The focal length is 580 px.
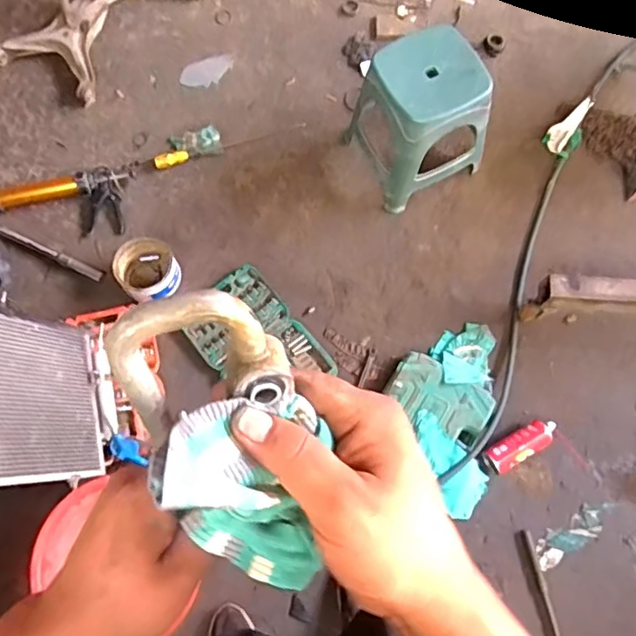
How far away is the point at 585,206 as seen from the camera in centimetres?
160.1

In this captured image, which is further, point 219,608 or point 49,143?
point 49,143

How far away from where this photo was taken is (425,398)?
56.39 inches

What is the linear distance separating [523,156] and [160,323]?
1616 mm

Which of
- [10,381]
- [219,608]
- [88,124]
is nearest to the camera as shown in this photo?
[10,381]

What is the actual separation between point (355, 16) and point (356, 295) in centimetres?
92.5

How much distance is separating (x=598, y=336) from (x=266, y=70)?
1.225 metres

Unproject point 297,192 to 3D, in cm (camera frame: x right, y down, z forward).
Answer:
(-5.9, -36.2, 167.2)

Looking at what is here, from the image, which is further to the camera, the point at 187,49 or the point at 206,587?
the point at 187,49

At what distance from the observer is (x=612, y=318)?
149.7 centimetres

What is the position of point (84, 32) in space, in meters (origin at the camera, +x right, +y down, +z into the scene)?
(-0.717, -0.874, 1.783)

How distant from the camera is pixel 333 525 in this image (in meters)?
0.260

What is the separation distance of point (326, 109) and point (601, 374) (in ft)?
3.487

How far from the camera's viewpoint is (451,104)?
4.463ft

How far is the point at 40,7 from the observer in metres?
1.920

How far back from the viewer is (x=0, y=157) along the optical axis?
5.603ft

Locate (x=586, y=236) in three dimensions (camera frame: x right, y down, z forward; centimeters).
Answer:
(72.7, -22.0, 157.5)

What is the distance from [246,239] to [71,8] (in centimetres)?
93.5

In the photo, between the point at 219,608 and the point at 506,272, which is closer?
the point at 219,608

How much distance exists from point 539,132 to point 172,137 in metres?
1.061

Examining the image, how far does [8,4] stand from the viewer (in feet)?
6.180

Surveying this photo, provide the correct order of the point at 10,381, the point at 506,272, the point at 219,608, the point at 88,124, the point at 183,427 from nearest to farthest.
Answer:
the point at 183,427 → the point at 10,381 → the point at 219,608 → the point at 506,272 → the point at 88,124

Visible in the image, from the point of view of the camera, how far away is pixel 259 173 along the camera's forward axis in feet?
5.524
